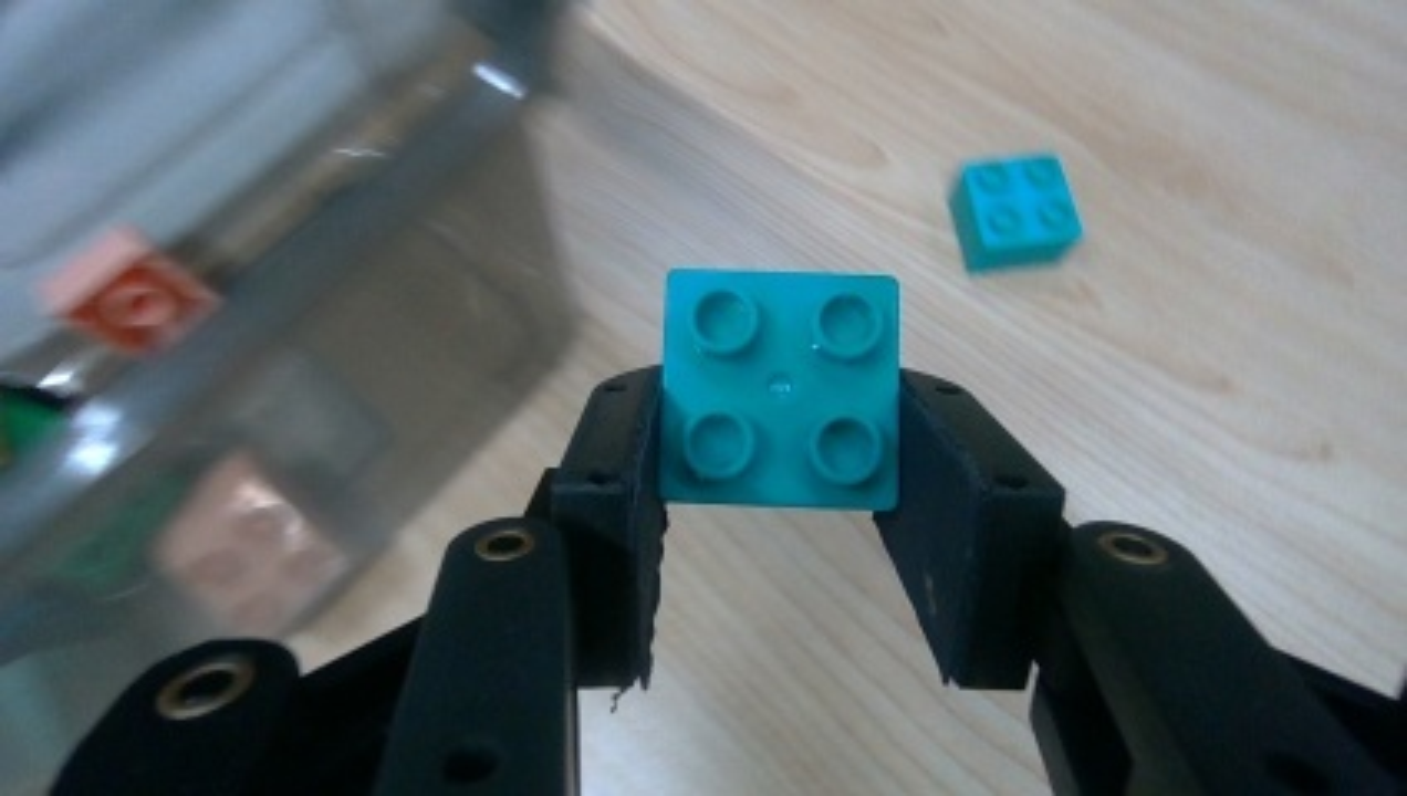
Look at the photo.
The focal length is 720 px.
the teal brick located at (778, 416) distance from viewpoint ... 10.1 cm
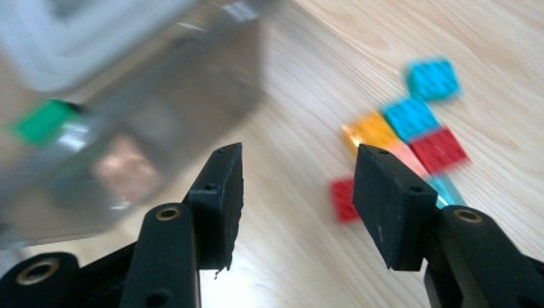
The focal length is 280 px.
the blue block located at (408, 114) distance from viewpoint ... 21.6 cm
